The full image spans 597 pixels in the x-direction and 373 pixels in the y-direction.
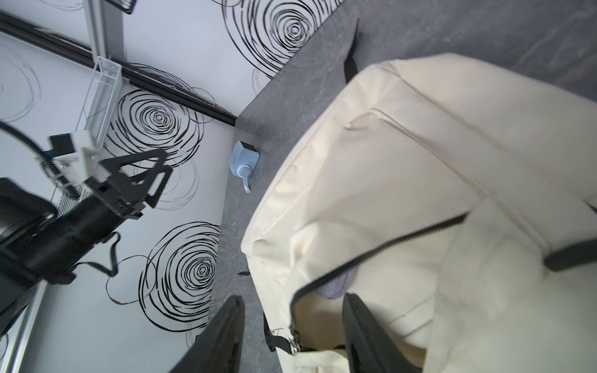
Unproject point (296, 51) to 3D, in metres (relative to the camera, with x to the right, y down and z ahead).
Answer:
(0.013, -0.345, 0.574)

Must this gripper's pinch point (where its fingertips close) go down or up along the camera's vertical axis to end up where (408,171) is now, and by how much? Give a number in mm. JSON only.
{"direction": "up", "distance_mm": 62}

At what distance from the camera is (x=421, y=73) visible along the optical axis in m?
0.204

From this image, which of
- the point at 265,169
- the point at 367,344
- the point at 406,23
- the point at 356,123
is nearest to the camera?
the point at 367,344

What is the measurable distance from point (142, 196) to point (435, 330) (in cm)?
34.8

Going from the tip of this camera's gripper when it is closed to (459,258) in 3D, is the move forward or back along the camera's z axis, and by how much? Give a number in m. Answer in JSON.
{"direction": "forward", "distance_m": 0.038}

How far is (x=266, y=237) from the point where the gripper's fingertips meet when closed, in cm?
20.1

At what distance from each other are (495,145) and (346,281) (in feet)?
0.534

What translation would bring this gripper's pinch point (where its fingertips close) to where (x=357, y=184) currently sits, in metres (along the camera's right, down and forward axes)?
(0.056, -0.052, 0.085)

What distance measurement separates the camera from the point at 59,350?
1.613 feet

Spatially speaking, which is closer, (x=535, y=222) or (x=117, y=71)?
(x=535, y=222)

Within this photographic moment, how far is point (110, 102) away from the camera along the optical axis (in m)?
0.598

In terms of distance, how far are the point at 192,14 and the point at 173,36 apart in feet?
0.339

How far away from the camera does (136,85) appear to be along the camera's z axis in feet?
2.240

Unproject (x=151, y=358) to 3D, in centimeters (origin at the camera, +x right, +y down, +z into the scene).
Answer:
(-39.7, 45.7, 58.9)

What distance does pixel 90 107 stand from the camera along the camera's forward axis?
0.585m

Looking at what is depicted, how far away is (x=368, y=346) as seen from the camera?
0.224 ft

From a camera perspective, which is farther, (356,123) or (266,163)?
(266,163)

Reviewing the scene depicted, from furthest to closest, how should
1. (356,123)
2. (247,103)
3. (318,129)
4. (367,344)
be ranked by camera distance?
(247,103) → (318,129) → (356,123) → (367,344)

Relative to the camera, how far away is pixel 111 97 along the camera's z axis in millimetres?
597

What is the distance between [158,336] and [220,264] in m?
0.254

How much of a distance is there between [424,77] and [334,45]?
0.263 metres

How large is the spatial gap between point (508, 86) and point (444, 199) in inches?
3.67

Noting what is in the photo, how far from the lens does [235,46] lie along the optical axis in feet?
1.932

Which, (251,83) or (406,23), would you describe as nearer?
(406,23)

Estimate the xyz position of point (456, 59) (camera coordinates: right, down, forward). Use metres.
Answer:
(0.145, -0.103, 0.183)

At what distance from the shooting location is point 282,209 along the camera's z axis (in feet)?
0.964
